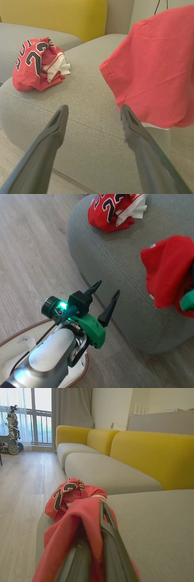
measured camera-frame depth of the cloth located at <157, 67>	0.168 meters
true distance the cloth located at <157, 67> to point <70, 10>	1.112 meters
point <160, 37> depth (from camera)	0.159 meters
